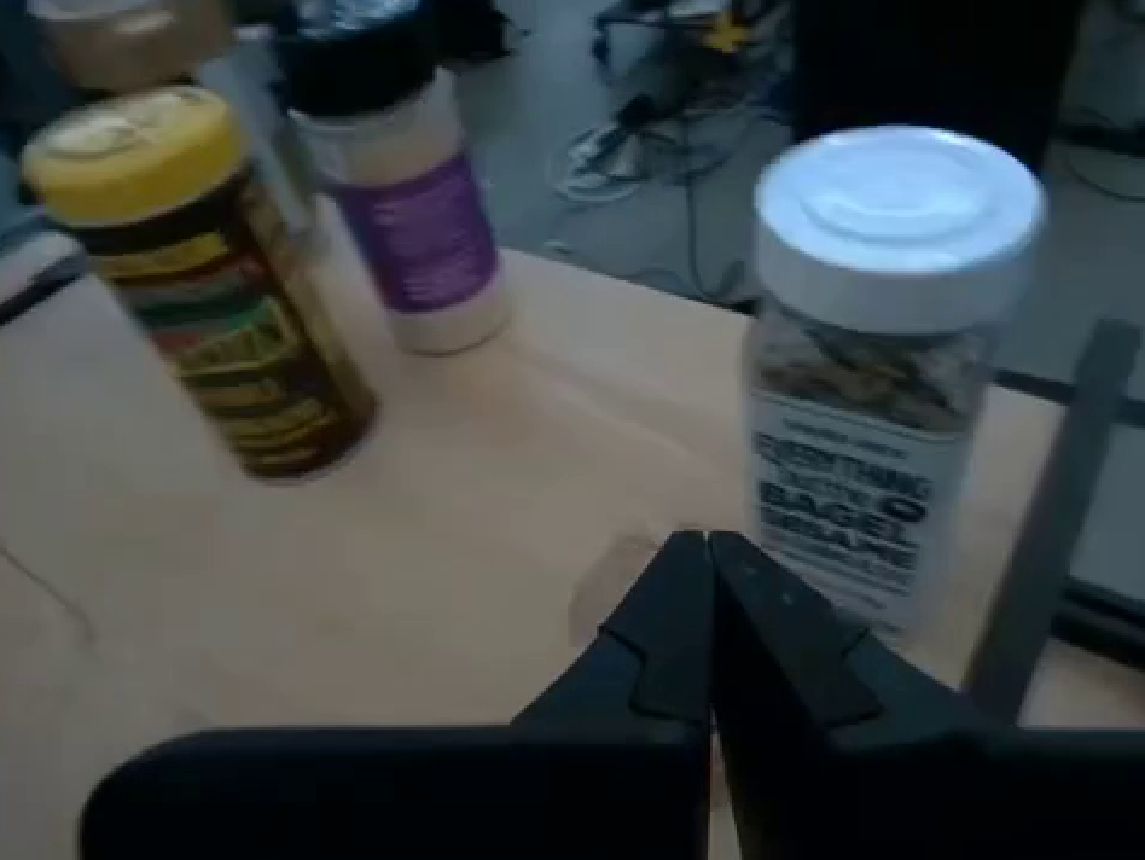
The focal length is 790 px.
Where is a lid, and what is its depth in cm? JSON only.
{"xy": [897, 206], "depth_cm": 12.3}
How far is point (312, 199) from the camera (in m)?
0.336
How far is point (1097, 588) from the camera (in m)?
0.321
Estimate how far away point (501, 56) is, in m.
2.934
